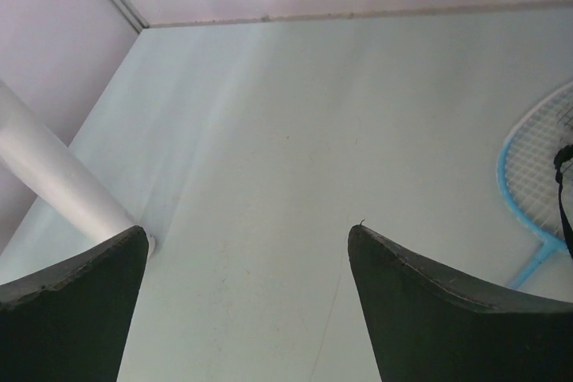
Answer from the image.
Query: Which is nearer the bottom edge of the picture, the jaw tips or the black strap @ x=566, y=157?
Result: the jaw tips
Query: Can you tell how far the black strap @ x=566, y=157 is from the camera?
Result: around 0.352 m
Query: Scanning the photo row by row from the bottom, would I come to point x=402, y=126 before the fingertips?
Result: no
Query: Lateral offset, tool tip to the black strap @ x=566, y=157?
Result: 0.332 m to the right
